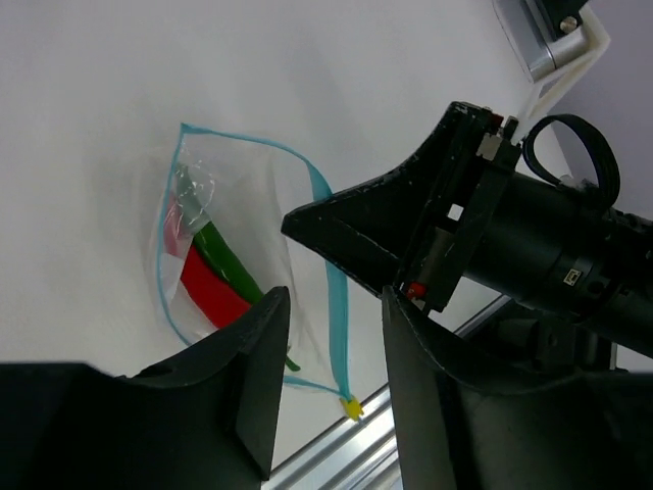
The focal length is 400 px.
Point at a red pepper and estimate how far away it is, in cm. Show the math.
Position in the image: (218, 301)
Opposite edges: (194, 301), (219, 278)
Span in the image = √((219 − 194)² + (301 − 278)²) = 34 px
Physical span ≈ 2.9 cm
Depth = focal length × physical span / span in the image = 400 × 2.9 / 34 = 34.1 cm
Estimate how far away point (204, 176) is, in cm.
37.4
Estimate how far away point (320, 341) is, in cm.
40.6
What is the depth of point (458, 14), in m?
0.539
